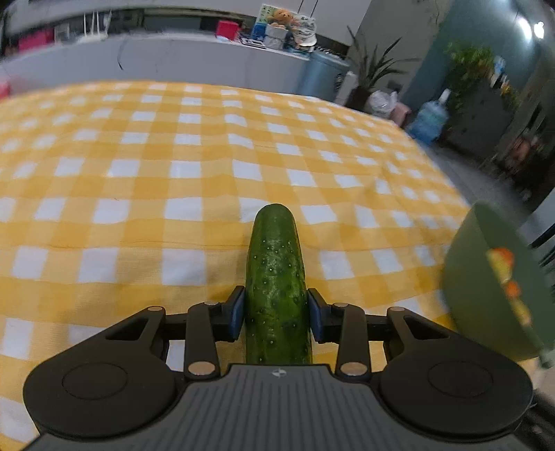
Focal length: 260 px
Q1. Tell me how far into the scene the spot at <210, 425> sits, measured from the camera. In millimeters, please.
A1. 45 millimeters.

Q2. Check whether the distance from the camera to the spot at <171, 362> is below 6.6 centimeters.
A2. No.

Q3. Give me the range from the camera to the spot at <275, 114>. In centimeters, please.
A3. 38.2 centimeters.

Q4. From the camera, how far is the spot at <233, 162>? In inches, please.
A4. 10.4 inches.

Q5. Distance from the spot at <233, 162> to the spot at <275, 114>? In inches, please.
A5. 6.7 inches.

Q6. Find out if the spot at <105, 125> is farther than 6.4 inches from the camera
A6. Yes.

